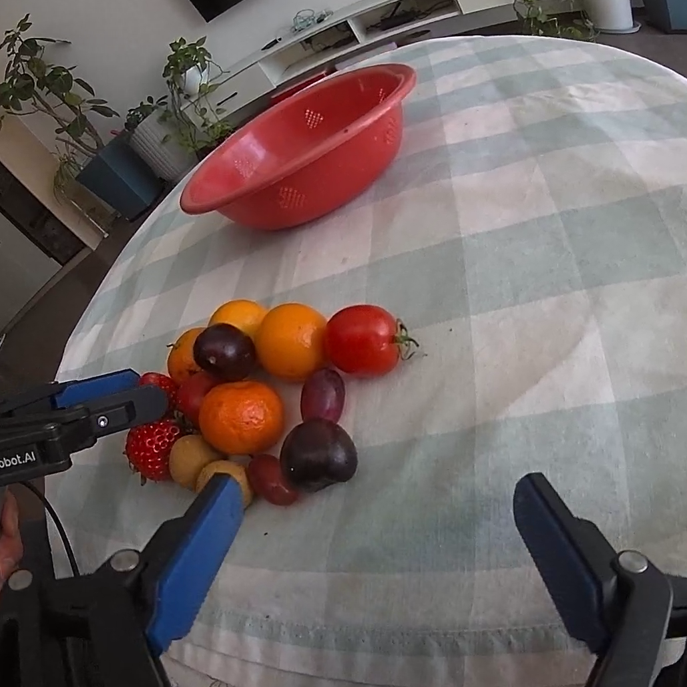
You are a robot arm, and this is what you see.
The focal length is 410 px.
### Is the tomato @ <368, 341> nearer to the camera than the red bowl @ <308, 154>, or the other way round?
the tomato

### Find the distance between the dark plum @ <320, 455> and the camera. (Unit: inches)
5.9 inches

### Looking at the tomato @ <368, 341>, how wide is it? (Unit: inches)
1.3 inches

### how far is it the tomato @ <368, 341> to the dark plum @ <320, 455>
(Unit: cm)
4.9 centimetres

